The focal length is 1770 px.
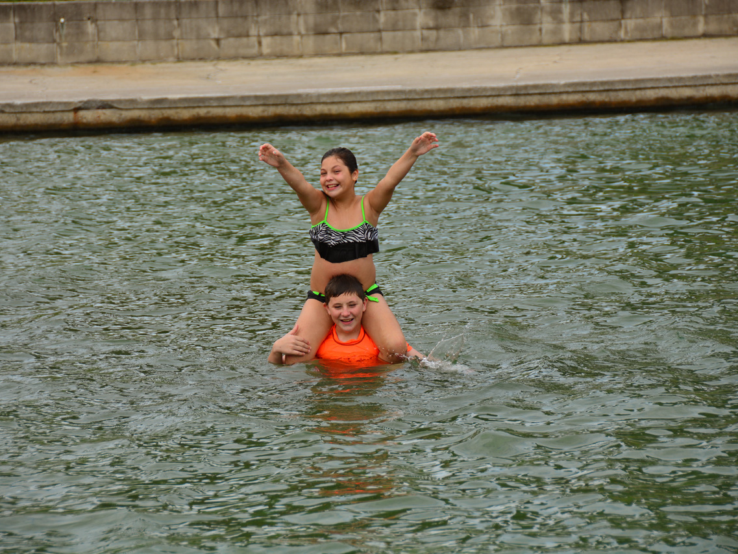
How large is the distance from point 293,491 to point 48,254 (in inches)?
427

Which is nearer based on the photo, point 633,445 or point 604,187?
point 633,445

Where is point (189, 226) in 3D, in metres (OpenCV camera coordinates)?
(-2.22, -0.62, 21.85)

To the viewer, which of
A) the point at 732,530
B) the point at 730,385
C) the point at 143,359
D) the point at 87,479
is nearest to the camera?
the point at 732,530

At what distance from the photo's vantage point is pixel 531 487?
369 inches

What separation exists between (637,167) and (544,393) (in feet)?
44.5

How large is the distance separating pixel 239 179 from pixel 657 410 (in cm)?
1563

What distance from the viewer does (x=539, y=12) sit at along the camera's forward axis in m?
42.3

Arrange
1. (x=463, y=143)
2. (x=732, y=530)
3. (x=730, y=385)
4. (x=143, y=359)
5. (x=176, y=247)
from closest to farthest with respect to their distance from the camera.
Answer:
(x=732, y=530) → (x=730, y=385) → (x=143, y=359) → (x=176, y=247) → (x=463, y=143)

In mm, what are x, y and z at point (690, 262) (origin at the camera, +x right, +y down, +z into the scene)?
(3143, -140, 17321)

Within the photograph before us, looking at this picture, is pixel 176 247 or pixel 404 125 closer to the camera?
pixel 176 247

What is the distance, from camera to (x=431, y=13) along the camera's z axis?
42.2m

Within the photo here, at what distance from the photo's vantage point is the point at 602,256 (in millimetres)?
18163

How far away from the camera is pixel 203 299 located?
17.0 m

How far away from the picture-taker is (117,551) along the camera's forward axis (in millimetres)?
8387

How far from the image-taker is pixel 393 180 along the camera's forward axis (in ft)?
41.6

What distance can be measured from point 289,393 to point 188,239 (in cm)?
874

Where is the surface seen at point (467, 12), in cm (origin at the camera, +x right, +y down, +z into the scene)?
(234, -631, 4226)

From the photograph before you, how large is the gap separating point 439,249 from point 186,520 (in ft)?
35.4

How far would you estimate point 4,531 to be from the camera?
29.0 ft

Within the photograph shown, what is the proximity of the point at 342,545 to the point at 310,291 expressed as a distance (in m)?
5.42

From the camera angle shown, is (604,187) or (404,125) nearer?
(604,187)

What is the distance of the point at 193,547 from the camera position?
8427 millimetres
